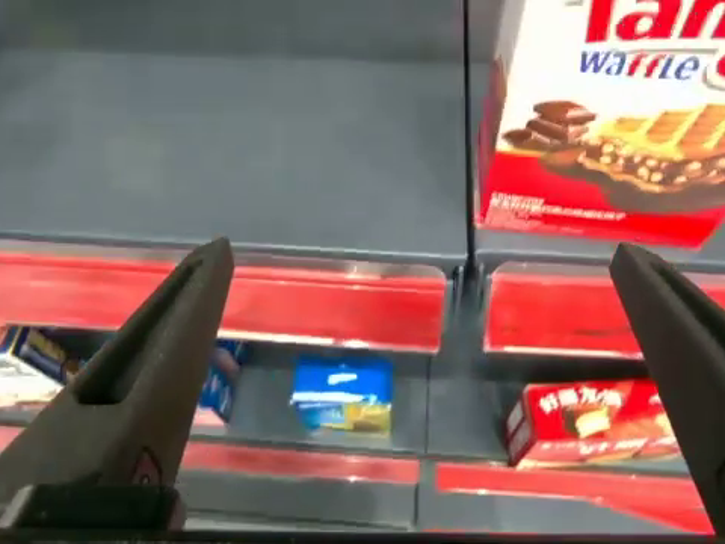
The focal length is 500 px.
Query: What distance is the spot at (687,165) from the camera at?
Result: Relative to the camera, the spot at (687,165) sits at a depth of 6.6 inches.
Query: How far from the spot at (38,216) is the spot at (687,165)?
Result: As the crow flies, the spot at (687,165) to the spot at (38,216) is 11.0 inches.
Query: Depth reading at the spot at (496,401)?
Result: Seen from the camera, the spot at (496,401) lies at a depth of 22.9 inches.
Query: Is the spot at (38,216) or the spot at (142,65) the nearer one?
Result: From the camera's viewpoint, the closer of the spot at (38,216) and the spot at (142,65) is the spot at (38,216).
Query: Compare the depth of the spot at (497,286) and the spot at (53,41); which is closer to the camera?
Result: Out of the spot at (497,286) and the spot at (53,41), closest to the camera is the spot at (497,286).
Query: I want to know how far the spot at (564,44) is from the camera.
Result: The spot at (564,44) appears at a camera distance of 5.5 inches.
